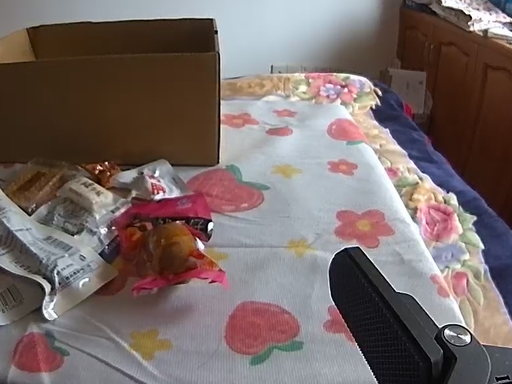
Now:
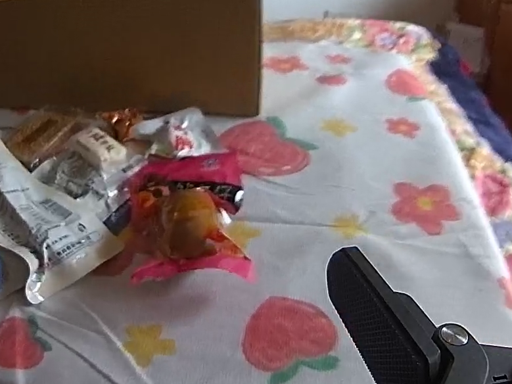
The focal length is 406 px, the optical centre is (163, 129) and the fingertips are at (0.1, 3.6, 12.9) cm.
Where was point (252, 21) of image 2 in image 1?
[211, 86]
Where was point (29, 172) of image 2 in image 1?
[28, 215]
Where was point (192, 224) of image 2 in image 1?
[176, 247]
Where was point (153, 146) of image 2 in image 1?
[132, 192]
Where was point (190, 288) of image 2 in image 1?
[176, 301]
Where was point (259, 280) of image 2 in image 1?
[232, 290]
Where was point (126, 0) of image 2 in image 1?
[105, 69]
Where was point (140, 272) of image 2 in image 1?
[139, 286]
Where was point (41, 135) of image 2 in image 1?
[33, 184]
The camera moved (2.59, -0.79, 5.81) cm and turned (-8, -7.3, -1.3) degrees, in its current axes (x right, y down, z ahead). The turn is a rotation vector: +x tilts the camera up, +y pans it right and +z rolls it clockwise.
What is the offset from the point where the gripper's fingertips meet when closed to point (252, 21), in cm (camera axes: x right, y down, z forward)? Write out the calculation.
Match in image 1: (211, 86)
Lens distortion: too large to triangulate
Depth ≈ 31.1 cm
Right of the camera ≈ 7.2 cm
Down from the camera ≈ -8.6 cm
Offset = (right, down, depth) - fingertips = (7.2, -8.6, 31.1) - (0.1, 3.6, 12.9) = (7.1, -12.2, 18.2) cm
Between the fingers? no
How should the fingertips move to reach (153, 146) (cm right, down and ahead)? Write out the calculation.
Match in image 1: (132, 192)
Lens distortion: small
With the camera's turn undone = (132, 192) rotated by (8, 7.3, 1.3) degrees = (183, 135)
Parallax in x = 183 - 153 = 30 px
Pixels from centre = 183 - 163 = 20 px
Depth = (focal length × move right - pixels from centre × move ahead) / parallax = (406 × 2.59 - 20 × 5.81) / 30 = (1051.54 - 116.2) / 30 = 935.34 / 30 = 31.2 cm
Right of the camera = (x - centre x) × depth / focal length = (153 - 163) × 31.2 / 406 = -0.8 cm
Down from the camera = (y - centre y) × depth / focal length = (146 - 129) × 31.2 / 406 = 1.3 cm
Offset = (right, down, depth) - fingertips = (-0.8, 1.3, 31.2) - (0.1, 3.6, 12.9) = (-0.9, -2.3, 18.3) cm
Between the fingers? no
